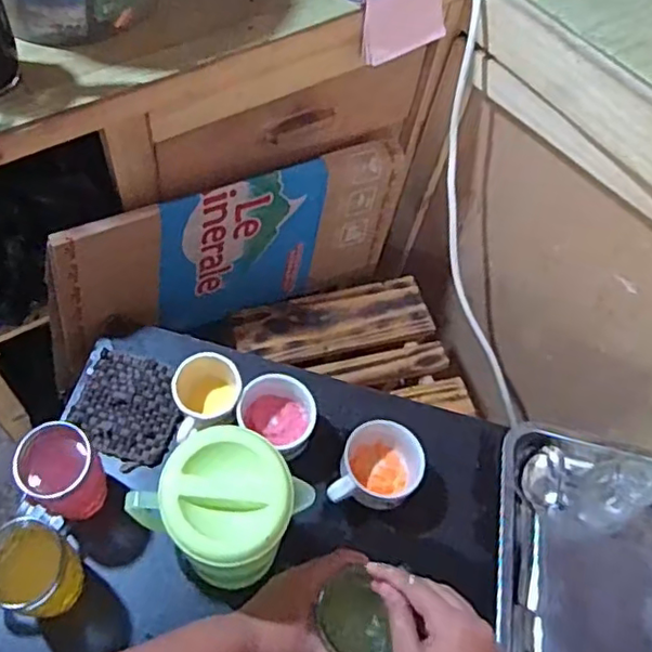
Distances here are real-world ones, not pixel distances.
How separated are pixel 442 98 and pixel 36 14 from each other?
0.573 metres

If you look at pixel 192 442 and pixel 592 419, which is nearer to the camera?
pixel 192 442

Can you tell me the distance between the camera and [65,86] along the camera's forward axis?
604mm

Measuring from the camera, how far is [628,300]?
86.5cm

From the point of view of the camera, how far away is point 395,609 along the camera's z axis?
0.512 metres

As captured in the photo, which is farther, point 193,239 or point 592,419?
point 592,419

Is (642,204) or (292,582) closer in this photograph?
(292,582)

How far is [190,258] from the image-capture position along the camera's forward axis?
0.818m

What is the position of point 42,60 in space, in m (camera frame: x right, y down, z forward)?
(-0.312, -0.296, 0.616)

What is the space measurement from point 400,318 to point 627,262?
0.304 meters

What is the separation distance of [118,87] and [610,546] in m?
0.726

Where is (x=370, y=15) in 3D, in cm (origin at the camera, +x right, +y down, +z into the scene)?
(5.0, -36.5, 70.9)

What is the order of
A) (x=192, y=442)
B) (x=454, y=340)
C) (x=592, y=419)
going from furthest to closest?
1. (x=454, y=340)
2. (x=592, y=419)
3. (x=192, y=442)

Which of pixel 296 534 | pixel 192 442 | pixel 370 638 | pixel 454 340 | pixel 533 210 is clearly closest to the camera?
pixel 192 442

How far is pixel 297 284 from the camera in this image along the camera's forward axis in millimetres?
1005

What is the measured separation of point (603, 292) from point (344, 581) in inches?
20.60

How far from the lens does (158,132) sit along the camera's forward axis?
0.685m

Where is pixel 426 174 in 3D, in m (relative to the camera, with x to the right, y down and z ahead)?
(0.154, -0.251, 1.026)

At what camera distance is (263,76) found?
0.702 m

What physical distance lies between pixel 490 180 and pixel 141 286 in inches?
20.57

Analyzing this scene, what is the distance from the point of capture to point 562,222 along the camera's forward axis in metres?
0.884

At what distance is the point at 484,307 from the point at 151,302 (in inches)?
21.89

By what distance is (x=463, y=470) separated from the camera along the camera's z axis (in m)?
0.777
